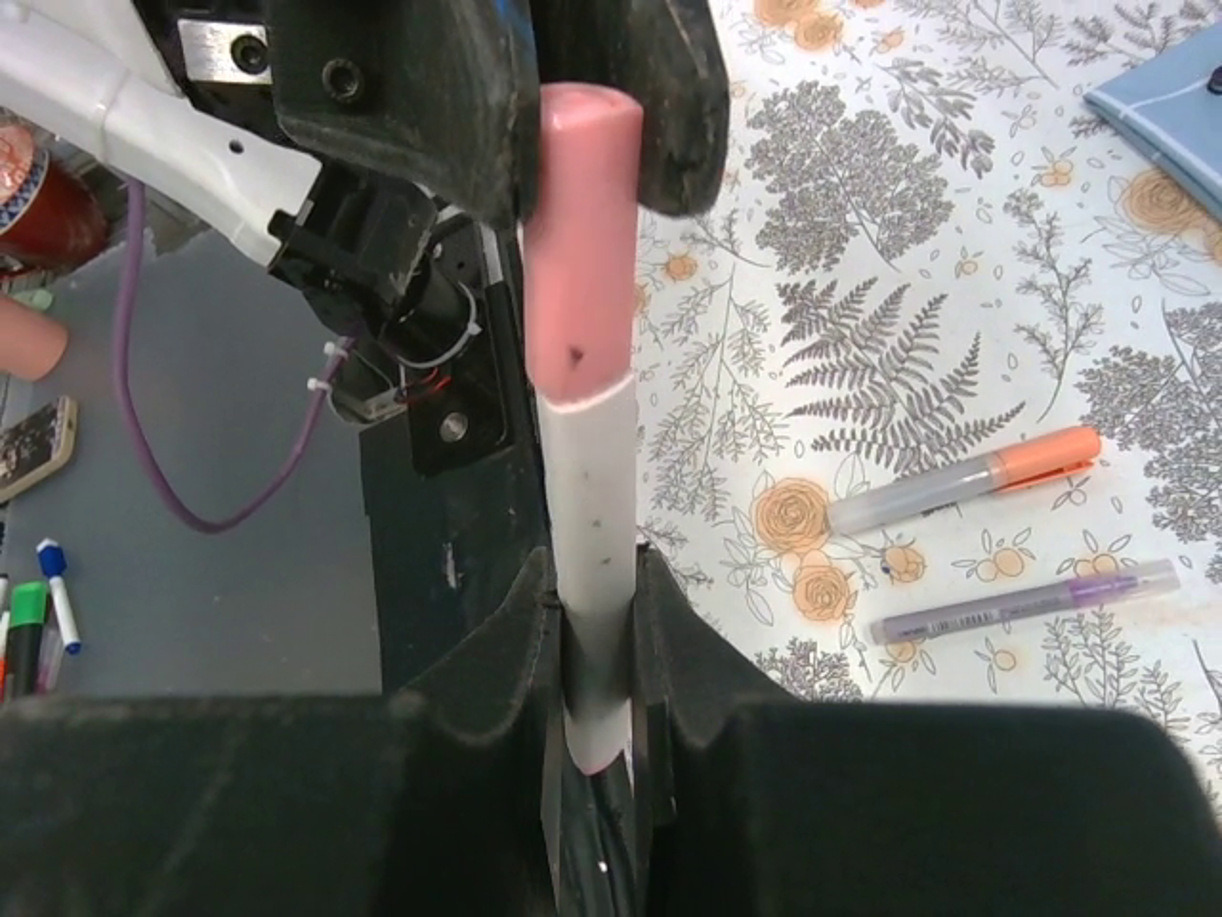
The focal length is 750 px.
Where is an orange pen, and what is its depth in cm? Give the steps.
Pixel: (1062, 453)
Endpoints: (829, 523), (1100, 442)
Apparent size = sqrt((1100 - 829)^2 + (523 - 442)^2) = 283 px
Real size ≈ 11.8 cm
Distance = focal length * real size / apparent size = 750 * 11.8 / 283 = 31.3 cm
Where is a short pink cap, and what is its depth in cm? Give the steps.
Pixel: (579, 253)
Endpoints: (573, 401), (587, 86)
Apparent size = sqrt((587 - 573)^2 + (401 - 86)^2) = 315 px
Real size ≈ 3.4 cm
Distance = focal length * real size / apparent size = 750 * 3.4 / 315 = 8.1 cm
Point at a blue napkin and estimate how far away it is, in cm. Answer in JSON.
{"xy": [1159, 106], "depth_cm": 36.7}
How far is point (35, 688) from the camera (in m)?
0.55
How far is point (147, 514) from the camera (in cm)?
57.3
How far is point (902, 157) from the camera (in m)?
0.43
